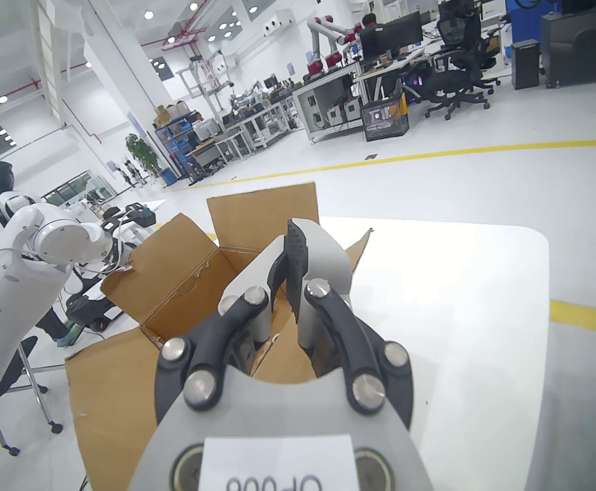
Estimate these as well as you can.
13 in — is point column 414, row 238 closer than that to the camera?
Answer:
no
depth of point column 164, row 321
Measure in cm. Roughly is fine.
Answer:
46
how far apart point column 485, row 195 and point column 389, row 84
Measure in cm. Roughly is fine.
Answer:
227
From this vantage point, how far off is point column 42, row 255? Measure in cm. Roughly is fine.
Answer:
33
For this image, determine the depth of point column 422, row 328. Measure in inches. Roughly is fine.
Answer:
14
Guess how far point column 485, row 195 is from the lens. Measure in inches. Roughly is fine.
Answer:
53
